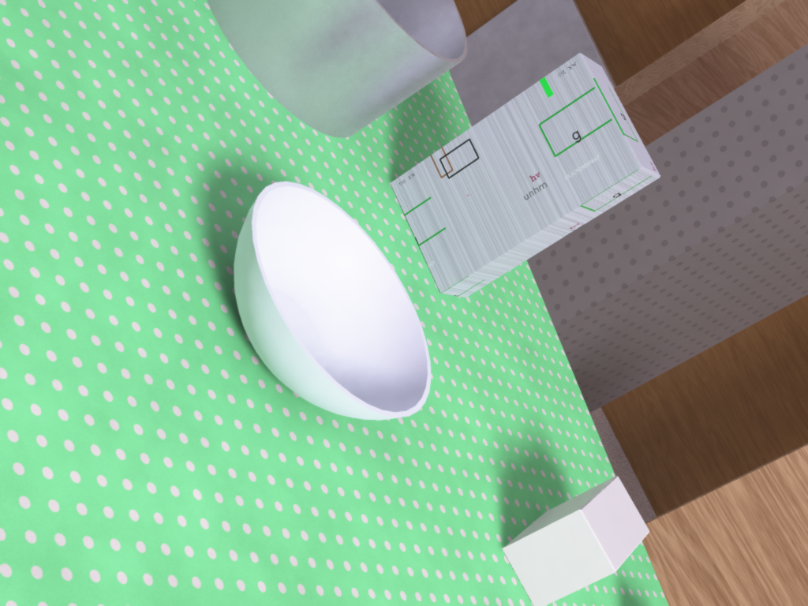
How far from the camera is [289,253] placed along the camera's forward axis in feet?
2.247

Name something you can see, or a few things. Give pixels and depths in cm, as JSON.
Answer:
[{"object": "box", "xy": [523, 177], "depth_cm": 83.2}]

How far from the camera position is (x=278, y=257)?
0.680 metres

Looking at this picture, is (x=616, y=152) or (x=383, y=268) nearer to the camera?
(x=383, y=268)

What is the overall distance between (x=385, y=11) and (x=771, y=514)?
1.167 meters

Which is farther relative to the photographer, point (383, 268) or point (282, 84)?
point (282, 84)

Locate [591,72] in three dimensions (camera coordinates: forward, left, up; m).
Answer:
(0.813, -0.122, 0.150)

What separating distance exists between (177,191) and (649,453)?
324.8cm

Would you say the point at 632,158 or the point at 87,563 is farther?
the point at 632,158

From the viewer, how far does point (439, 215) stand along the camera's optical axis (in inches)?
33.94

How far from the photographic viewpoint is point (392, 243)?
2.747ft

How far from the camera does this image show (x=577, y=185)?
31.97 inches

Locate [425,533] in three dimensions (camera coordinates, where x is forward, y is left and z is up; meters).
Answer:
(0.677, -0.012, -0.125)

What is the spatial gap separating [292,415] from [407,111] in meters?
0.420

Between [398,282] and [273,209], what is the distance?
0.089 meters

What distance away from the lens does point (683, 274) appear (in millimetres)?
2249

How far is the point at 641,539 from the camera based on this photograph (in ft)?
2.516

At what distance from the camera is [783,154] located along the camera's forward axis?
6.897 feet
